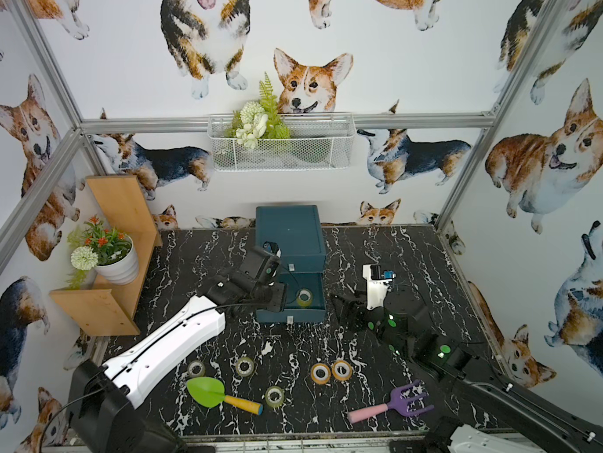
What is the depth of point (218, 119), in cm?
93.6
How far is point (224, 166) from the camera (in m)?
0.915
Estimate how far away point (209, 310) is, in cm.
52.3
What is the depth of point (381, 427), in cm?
80.3
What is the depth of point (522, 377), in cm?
90.1
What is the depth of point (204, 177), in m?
1.110
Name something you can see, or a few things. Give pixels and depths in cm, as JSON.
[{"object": "yellow-green tape roll", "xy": [196, 369], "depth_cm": 89.9}, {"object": "white potted flower plant", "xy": [95, 248], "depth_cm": 88.8}, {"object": "wooden corner shelf", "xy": [107, 308], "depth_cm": 83.9}, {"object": "purple pink toy fork", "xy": [400, 403], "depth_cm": 83.9}, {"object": "green toy shovel", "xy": [209, 391], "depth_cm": 84.6}, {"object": "green fern white flowers", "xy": [255, 121], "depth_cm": 80.6}]
